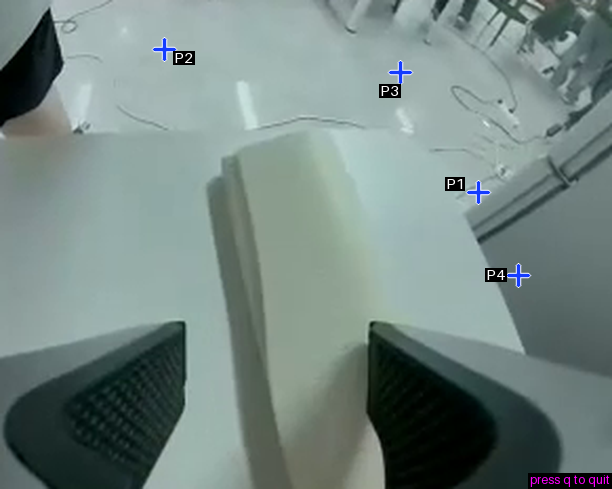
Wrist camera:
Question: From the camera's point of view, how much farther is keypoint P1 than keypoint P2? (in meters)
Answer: approx. 0.29 meters

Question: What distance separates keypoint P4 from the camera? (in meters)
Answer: approx. 0.50 meters

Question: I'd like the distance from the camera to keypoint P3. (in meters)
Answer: approx. 1.65 meters

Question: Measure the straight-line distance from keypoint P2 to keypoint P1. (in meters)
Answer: approx. 1.61 meters

